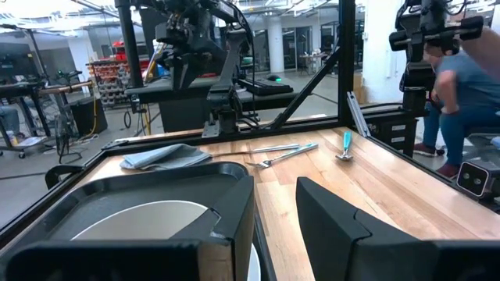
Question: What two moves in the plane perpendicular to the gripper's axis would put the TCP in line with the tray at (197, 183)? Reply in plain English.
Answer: Aligning the claw with the tray at (197, 183) in the gripper's frame takes 0.123 m left and 0.198 m down.

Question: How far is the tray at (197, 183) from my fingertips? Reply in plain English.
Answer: Straight-line range from the fingertips to the tray: 0.428 m.

